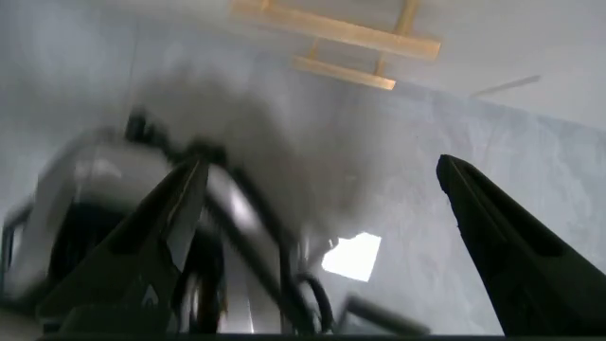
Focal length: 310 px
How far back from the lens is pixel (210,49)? 64.3cm
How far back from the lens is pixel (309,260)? 67.5cm
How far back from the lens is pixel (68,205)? 49.2cm
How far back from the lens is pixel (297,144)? 63.9cm
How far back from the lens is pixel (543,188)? 57.7cm
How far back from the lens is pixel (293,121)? 63.2cm
